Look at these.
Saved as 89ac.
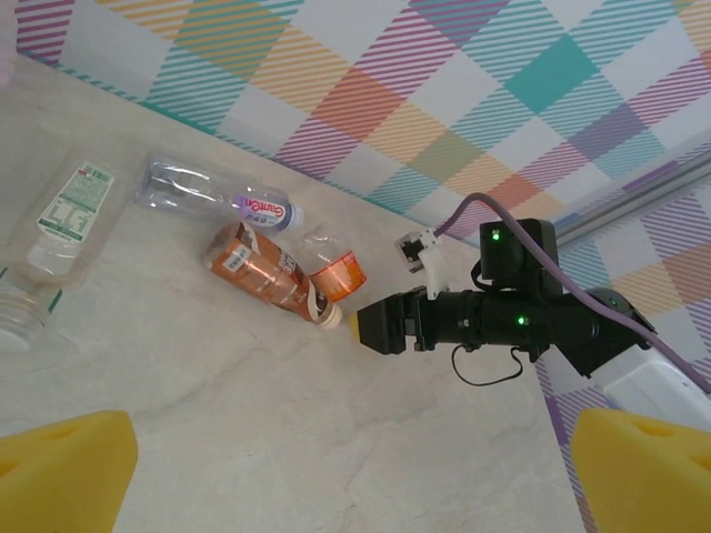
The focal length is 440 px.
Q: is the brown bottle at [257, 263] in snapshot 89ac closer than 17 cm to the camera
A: No
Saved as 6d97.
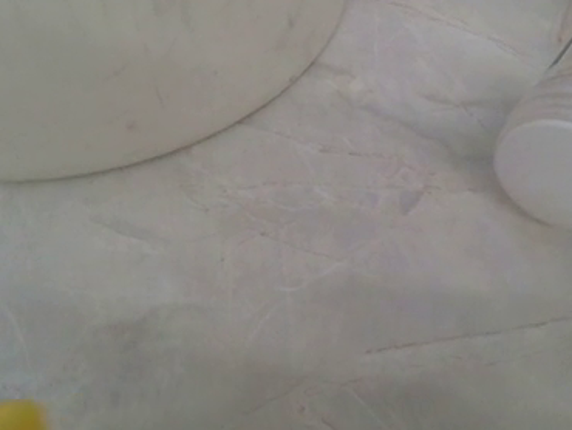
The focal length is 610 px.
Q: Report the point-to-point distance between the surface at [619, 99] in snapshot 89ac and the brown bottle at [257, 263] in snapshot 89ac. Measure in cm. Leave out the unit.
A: 54.5
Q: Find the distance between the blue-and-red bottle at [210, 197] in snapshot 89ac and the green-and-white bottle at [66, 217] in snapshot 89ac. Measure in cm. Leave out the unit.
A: 14.3
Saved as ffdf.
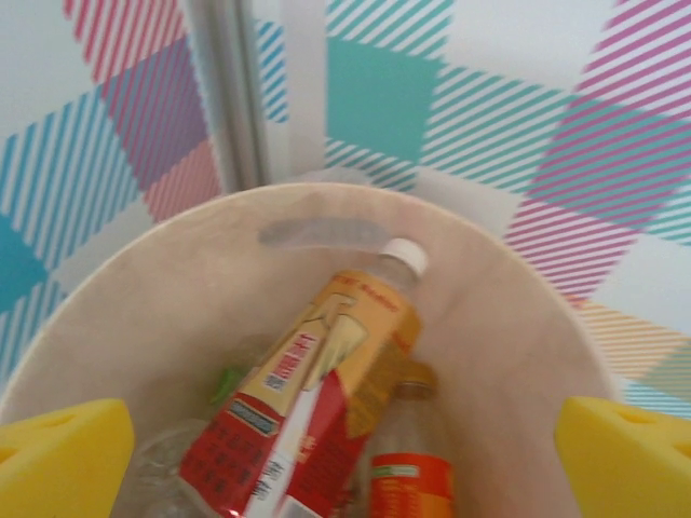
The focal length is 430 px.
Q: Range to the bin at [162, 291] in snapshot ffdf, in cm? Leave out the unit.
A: 25.3
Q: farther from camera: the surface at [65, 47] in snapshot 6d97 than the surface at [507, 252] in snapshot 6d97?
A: No
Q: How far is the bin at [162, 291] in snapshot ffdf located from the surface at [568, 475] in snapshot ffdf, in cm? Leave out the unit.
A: 22.6
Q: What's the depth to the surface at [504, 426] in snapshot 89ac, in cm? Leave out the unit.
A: 67.2
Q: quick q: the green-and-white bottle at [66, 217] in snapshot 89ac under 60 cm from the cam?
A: Yes
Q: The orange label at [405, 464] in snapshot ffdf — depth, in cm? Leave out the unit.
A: 27.8
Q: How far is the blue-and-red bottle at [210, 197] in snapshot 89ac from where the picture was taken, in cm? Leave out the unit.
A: 44.3
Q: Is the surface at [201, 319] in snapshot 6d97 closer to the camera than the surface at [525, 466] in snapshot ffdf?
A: Yes
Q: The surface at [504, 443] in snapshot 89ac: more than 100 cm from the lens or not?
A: No
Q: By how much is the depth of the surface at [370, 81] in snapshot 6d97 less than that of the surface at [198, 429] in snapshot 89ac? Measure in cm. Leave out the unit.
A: 15.5
